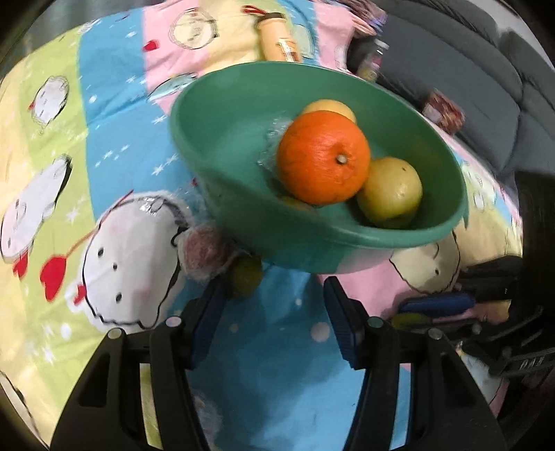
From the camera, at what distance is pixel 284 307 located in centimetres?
12.1

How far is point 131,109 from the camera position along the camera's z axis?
0.241m

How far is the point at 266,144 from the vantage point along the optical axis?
0.182m

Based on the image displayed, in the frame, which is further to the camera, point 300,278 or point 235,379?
point 300,278

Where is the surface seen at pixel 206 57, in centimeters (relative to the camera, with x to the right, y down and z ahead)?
(-13.0, -30.6, 27.5)

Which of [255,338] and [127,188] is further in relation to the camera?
[127,188]

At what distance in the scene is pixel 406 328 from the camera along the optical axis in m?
0.097

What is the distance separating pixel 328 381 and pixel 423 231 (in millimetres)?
96

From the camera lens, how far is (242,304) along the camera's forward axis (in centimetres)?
11.8

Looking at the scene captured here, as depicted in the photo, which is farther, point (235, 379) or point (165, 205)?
point (165, 205)

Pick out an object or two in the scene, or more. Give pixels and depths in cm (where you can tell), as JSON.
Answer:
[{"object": "grey sofa", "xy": [469, 87]}, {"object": "green plastic bowl", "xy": [347, 239], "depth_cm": 6.5}, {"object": "fuzzy pinkish ball", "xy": [203, 253], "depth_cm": 11.1}, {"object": "small yellow-green fruit", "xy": [245, 278], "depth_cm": 11.5}]

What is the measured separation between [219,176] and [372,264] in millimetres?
92

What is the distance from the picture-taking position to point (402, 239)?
6.5 centimetres

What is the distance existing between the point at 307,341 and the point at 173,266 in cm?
9.4

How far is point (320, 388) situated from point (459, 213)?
122 millimetres

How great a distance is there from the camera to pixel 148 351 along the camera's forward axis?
0.190ft

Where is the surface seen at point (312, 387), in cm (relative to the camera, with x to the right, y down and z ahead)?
(1.9, 9.1, 9.4)

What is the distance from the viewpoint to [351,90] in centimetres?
17.9
